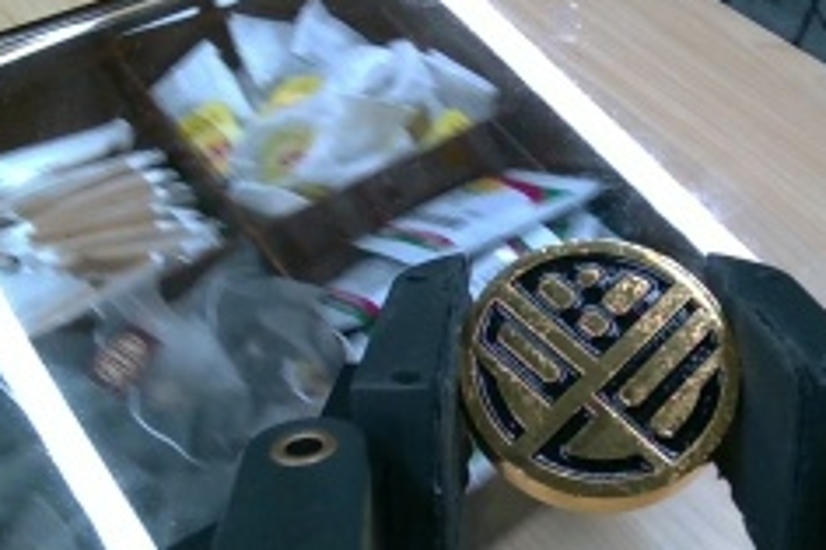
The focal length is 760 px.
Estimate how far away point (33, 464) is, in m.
0.206
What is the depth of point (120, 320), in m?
0.237
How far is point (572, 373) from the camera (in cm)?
8.9
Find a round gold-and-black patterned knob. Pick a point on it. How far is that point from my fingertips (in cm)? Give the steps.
Where the fingertips would meet: at (580, 303), depth: about 11.2 cm
Round gold-and-black patterned knob: at (600, 362), depth: about 8.9 cm
Forward = object depth - fingertip depth = 8.9 - 11.2 = -2.3 cm
Right of the fingertips: about 0.1 cm
Down from the fingertips: about 0.6 cm
Straight-line distance = sqrt(forward^2 + right^2 + down^2) = sqrt((-2.3)^2 + 0.1^2 + 0.6^2) = 2.4 cm
